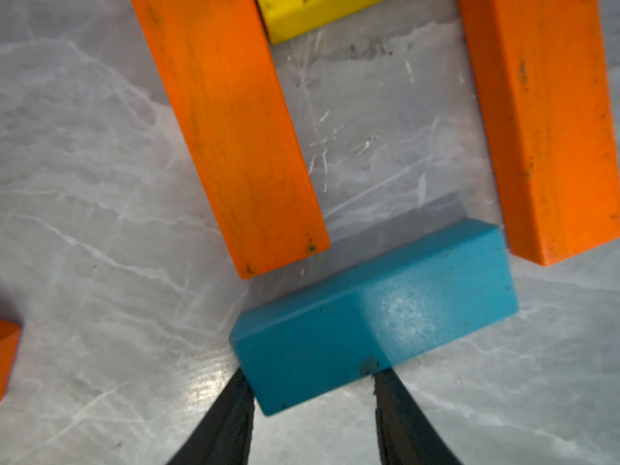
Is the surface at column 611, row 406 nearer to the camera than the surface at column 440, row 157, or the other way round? The surface at column 440, row 157
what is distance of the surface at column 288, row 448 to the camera 10.8 centimetres
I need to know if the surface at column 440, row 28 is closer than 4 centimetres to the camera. No
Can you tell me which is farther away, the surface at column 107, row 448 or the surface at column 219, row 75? The surface at column 107, row 448
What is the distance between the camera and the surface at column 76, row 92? 8.1 centimetres
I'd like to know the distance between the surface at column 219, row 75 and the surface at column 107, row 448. 13.3 centimetres
